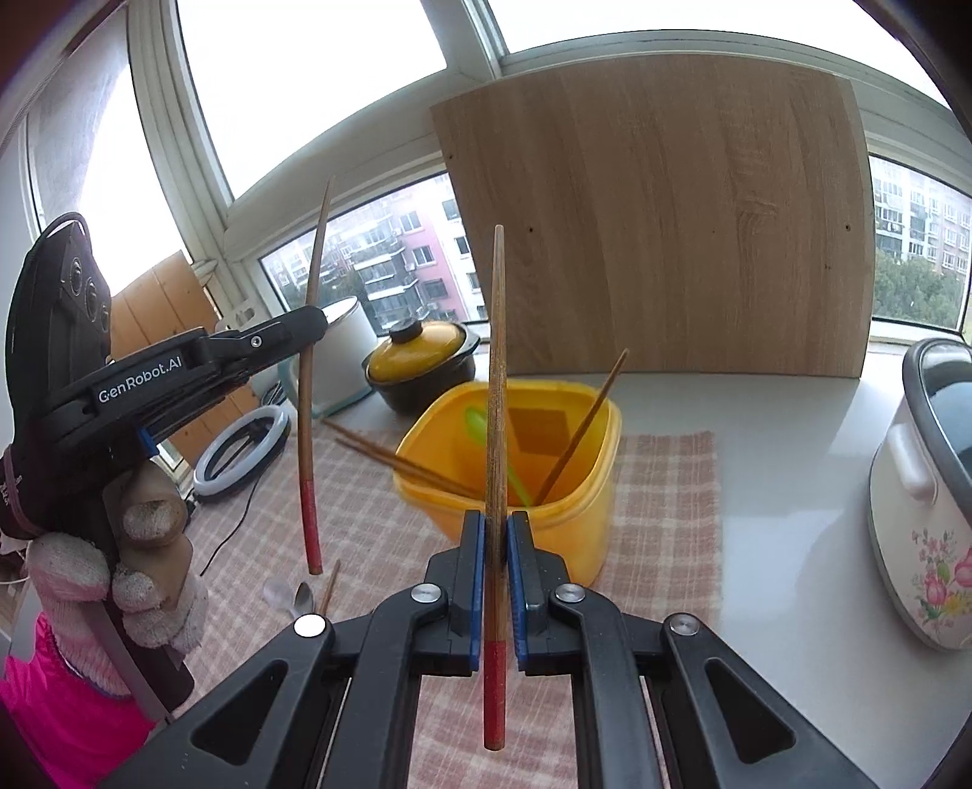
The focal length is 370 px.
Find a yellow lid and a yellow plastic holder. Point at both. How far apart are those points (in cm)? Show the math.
Yellow lid: pixel (417, 346), depth ≈ 50.5 cm
Yellow plastic holder: pixel (571, 527), depth ≈ 20.3 cm
Difference across the image ≈ 22.0 cm
Depth difference = 50.5 - 20.3 = 30.2 cm
Total distance = √(difference across the image² + depth difference²) = √(22.0² + 30.2²) = 37.4 cm
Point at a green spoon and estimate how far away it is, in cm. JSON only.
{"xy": [474, 414], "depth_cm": 30.6}
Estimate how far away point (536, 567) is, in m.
0.09
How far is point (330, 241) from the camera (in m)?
0.66
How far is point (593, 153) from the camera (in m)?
0.33
